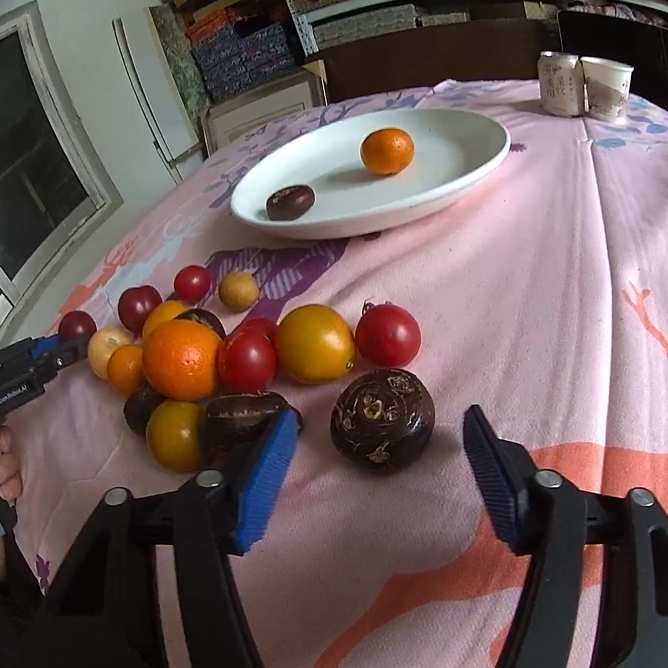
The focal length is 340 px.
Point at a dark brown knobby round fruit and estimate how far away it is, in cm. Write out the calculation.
Location: (382, 419)
Endpoints: (360, 467), (408, 371)
Span in the image = sqrt((408 - 360)^2 + (467 - 371)^2) = 107 px
Actual span: about 4.1 cm
Depth = focal length * actual span / span in the image = 340 * 4.1 / 107 = 13.0 cm
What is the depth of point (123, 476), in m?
0.146
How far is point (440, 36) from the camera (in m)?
0.825
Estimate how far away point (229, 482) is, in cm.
7.2
